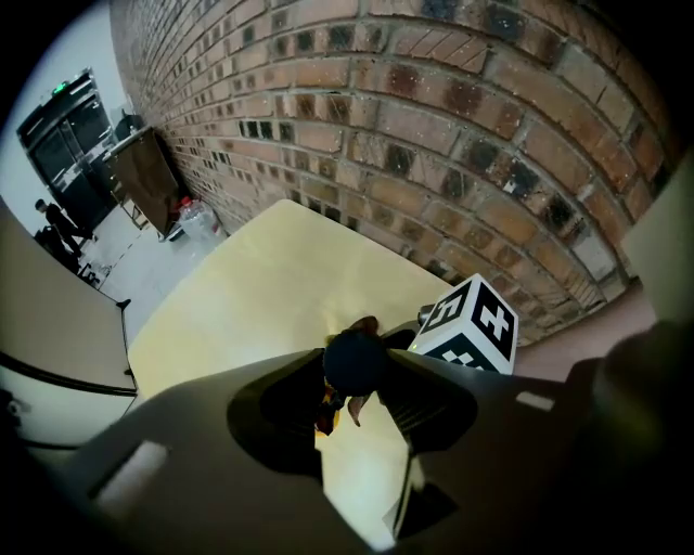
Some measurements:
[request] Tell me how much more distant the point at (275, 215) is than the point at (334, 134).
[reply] That's about 17 cm.
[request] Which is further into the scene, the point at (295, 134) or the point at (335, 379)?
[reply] The point at (295, 134) is farther.
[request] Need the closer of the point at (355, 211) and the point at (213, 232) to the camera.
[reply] The point at (355, 211) is closest.
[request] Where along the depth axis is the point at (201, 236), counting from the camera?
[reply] 100 cm, roughly.
